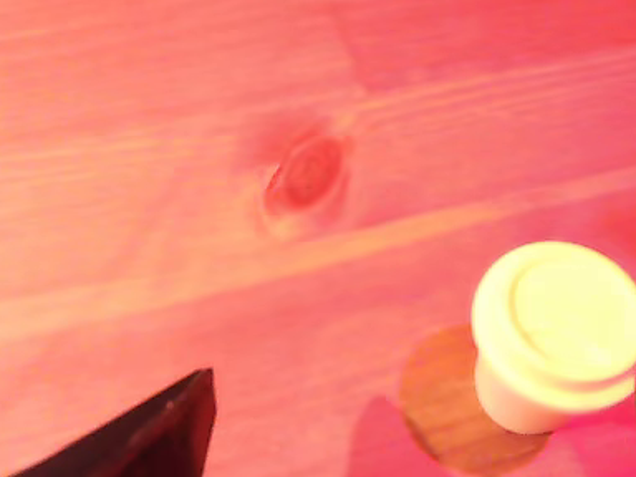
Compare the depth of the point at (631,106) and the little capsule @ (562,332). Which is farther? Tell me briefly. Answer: It would be the point at (631,106).
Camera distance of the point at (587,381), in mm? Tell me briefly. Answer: Close to 137 millimeters.
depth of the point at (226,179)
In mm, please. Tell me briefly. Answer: That's 210 millimeters.
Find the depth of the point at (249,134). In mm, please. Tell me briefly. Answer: Roughly 217 millimeters from the viewpoint.
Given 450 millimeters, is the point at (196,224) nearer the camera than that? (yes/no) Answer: yes
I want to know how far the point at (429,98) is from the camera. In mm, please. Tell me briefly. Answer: About 226 millimeters.
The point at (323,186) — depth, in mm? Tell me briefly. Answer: Looks like 209 millimeters.
